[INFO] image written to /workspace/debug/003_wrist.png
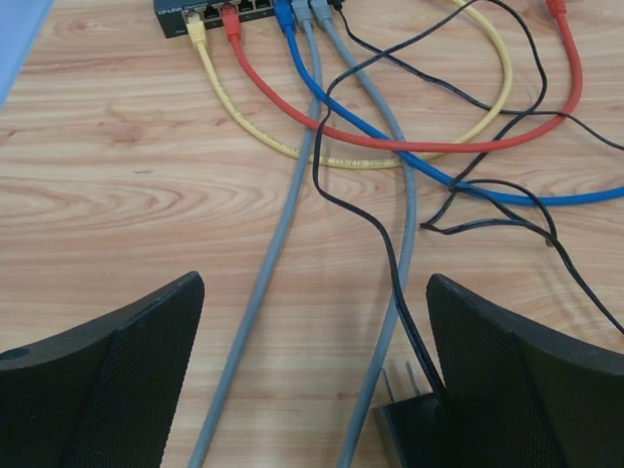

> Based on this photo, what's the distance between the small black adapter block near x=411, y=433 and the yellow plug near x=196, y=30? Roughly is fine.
approx. 318 mm
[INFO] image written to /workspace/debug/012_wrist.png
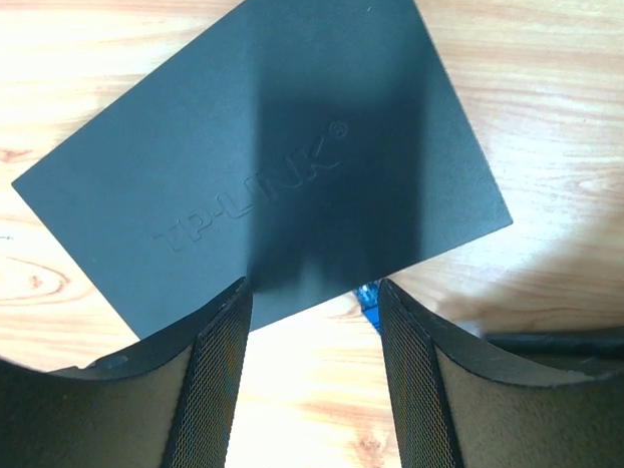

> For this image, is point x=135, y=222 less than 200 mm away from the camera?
yes
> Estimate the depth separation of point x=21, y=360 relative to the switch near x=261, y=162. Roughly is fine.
approx. 104 mm
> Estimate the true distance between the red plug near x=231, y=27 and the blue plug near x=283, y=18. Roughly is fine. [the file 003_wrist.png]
approx. 43 mm
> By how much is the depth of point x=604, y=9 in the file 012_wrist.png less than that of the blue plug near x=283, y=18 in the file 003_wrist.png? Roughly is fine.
198 mm
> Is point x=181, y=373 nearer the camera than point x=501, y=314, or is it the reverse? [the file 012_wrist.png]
point x=181, y=373
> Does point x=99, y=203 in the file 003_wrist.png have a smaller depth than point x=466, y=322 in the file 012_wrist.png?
no
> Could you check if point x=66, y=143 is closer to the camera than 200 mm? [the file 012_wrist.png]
yes
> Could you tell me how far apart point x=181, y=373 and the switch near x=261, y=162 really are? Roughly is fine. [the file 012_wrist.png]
approx. 76 mm
